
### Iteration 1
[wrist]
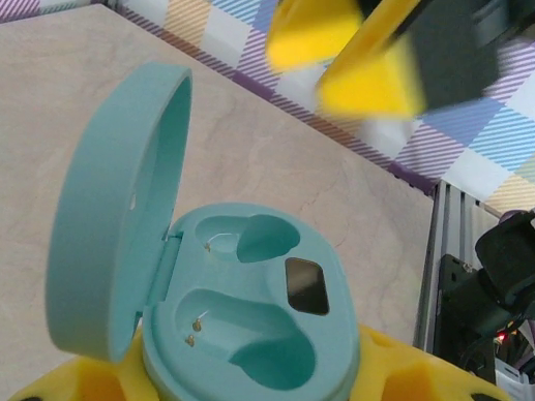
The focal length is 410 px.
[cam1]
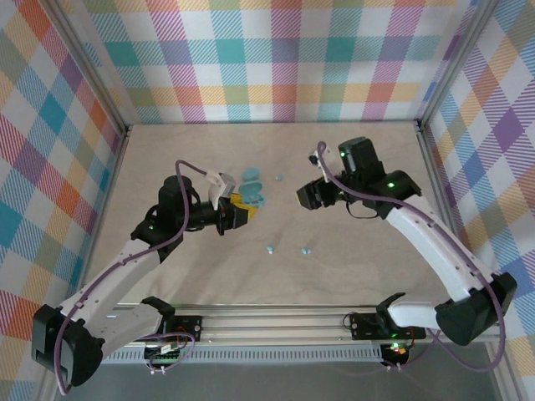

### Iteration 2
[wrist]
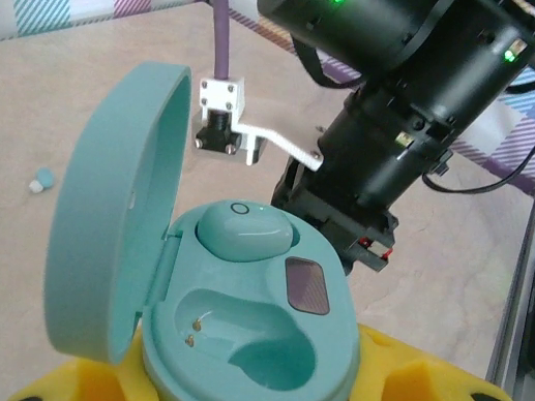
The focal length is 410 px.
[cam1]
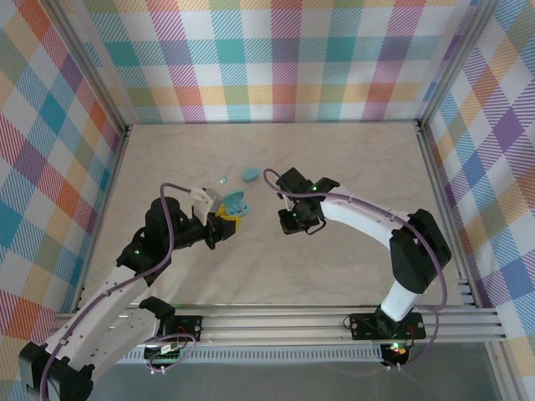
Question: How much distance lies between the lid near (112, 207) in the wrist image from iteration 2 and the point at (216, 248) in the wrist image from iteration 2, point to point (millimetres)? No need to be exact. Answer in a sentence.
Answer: The point at (216, 248) in the wrist image from iteration 2 lies at a distance from the lid near (112, 207) in the wrist image from iteration 2 of about 35 mm.

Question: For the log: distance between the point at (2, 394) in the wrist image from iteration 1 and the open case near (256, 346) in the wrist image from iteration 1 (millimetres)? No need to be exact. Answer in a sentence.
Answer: The segment joining the point at (2, 394) in the wrist image from iteration 1 and the open case near (256, 346) in the wrist image from iteration 1 has a length of 292 mm.

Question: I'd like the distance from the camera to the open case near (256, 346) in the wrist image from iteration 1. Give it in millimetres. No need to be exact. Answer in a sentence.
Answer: The open case near (256, 346) in the wrist image from iteration 1 has a depth from the camera of 74 mm.

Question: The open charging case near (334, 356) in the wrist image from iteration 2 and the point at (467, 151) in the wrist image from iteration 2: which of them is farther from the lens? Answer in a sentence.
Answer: Given the open charging case near (334, 356) in the wrist image from iteration 2 and the point at (467, 151) in the wrist image from iteration 2, the farther one from the lens is the point at (467, 151) in the wrist image from iteration 2.

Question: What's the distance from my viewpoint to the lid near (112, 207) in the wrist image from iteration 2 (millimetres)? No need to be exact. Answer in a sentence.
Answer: The distance between the lens and the lid near (112, 207) in the wrist image from iteration 2 is 51 mm.

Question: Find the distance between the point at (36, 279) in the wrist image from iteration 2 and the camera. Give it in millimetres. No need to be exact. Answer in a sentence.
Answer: The point at (36, 279) in the wrist image from iteration 2 appears at a camera distance of 325 mm.

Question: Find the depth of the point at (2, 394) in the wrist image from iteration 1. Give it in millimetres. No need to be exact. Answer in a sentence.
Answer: The range from the camera to the point at (2, 394) in the wrist image from iteration 1 is 274 mm.

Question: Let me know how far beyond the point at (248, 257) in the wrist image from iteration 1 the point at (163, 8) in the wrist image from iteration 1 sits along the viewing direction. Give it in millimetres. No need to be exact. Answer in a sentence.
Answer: Along the optical axis, the point at (163, 8) in the wrist image from iteration 1 is offset behind the point at (248, 257) in the wrist image from iteration 1 by 689 mm.

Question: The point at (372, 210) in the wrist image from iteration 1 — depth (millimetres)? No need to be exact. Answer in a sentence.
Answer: The point at (372, 210) in the wrist image from iteration 1 is at a depth of 608 mm.

